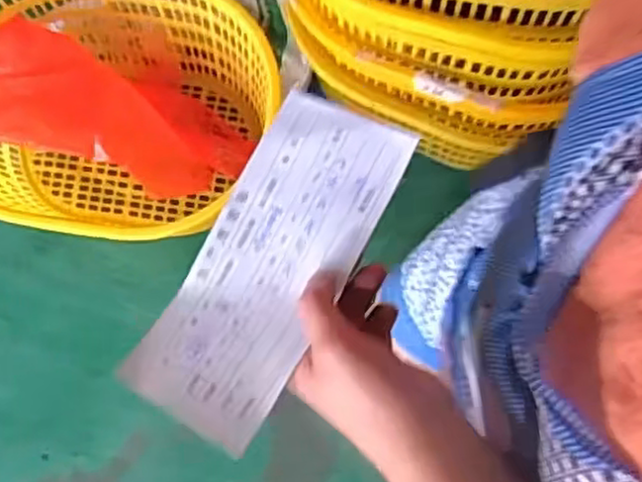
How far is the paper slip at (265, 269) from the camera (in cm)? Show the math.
Endpoints: (362, 116), (176, 420)
Actual span ≈ 21.3 cm
Apparent span = √((362 − 176)² + (420 − 116)²) = 356 px
Focal length ≈ 720 px
Depth = focal length × actual span ÷ apparent span = 720 × 21.3 ÷ 356 = 43.1 cm
